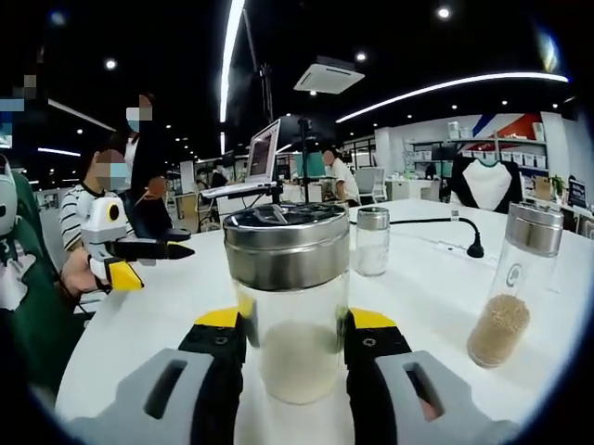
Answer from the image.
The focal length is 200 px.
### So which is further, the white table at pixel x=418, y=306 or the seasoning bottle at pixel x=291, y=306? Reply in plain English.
The white table is deeper.

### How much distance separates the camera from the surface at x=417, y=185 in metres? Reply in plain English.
2.868 m or so.

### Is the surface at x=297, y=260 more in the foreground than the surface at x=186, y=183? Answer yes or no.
yes

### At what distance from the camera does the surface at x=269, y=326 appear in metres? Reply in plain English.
0.072 m or so.

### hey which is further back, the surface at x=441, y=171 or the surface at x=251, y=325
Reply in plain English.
The surface at x=441, y=171, I'd say.

